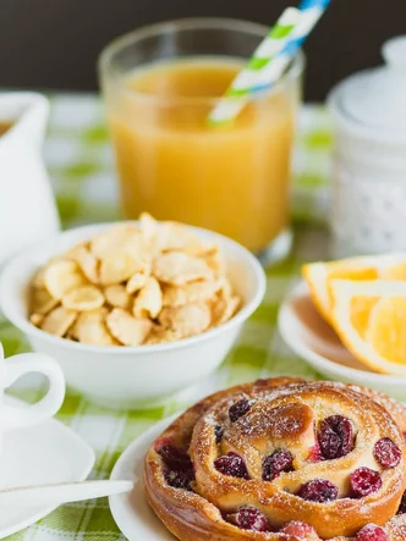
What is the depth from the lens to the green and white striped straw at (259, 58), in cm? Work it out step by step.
Edge pixels: (298, 8), (215, 123)
Actual size across the line of sight ≈ 7.0 cm
Size in the image = sqrt((298 - 215)^2 + (123 - 8)^2) = 142 px
Focal length ≈ 1700 px
Distance from the camera = focal length * actual size / size in the image = 1700 * 7.0 / 142 = 83.8 cm
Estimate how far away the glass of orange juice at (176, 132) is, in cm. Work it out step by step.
Edge pixels: (262, 26), (263, 263)
Actual size across the line of sight ≈ 12.6 cm
Size in the image = sqrt((263 - 262)^2 + (263 - 26)^2) = 237 px
Distance from the camera = focal length * actual size / size in the image = 1700 * 12.6 / 237 = 90.4 cm
